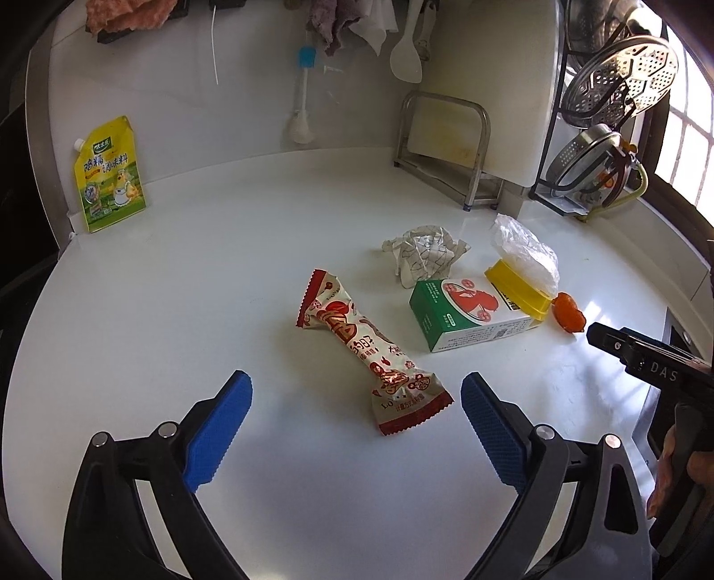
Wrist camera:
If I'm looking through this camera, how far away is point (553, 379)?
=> Approximately 7.0 inches.
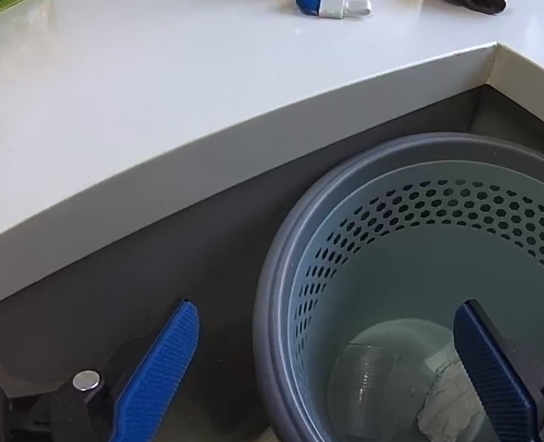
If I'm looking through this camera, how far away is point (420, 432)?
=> Approximately 13.4 inches.
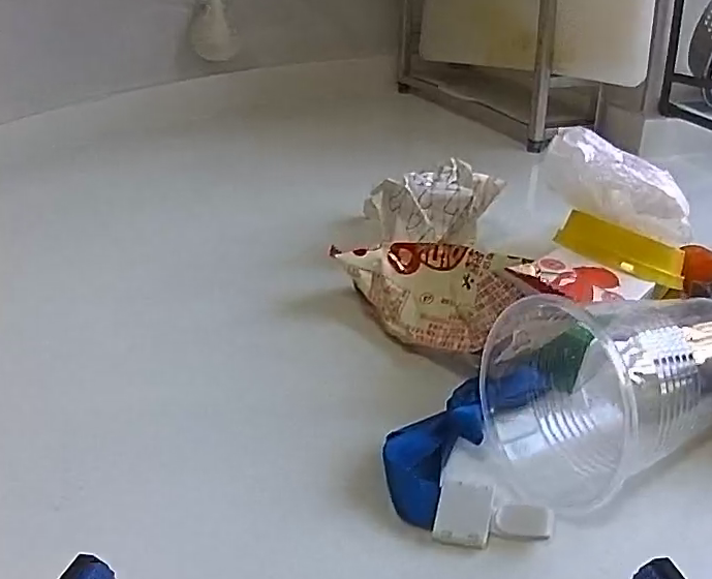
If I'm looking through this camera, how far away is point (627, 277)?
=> Approximately 11.1 inches.
